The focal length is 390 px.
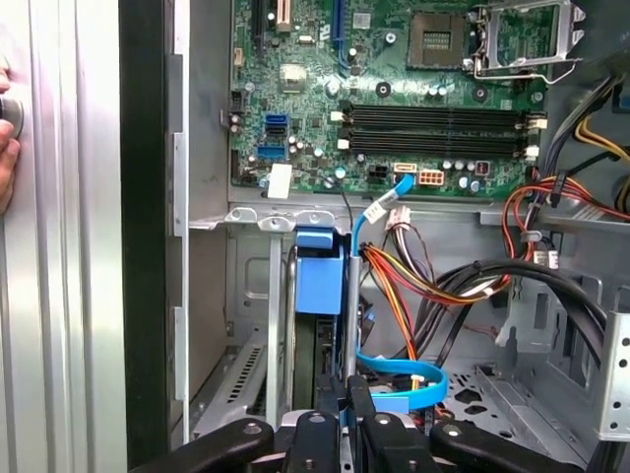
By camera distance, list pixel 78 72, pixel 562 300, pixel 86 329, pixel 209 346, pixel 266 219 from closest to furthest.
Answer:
1. pixel 266 219
2. pixel 562 300
3. pixel 209 346
4. pixel 78 72
5. pixel 86 329

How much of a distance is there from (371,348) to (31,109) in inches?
14.36

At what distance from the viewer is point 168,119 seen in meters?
0.165

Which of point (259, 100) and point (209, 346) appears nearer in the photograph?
point (209, 346)

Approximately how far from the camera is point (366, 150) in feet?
1.006

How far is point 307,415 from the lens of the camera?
4.52 inches

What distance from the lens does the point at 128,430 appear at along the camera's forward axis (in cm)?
17.7

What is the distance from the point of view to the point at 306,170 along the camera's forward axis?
0.315 m

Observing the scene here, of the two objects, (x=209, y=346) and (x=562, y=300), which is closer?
(x=562, y=300)

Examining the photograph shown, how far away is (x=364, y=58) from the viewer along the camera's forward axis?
1.000ft

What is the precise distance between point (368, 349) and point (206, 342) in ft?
0.477

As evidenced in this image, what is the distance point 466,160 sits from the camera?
30.8 cm

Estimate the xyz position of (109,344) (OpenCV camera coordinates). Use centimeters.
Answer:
(-19.2, 9.6, 36.1)

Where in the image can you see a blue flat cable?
(429, 396)

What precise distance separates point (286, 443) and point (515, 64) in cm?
30.3

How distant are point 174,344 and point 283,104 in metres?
0.209

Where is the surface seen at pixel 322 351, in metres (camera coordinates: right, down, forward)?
(0.004, 0.054, 0.191)

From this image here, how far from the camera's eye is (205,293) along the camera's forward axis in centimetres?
28.0
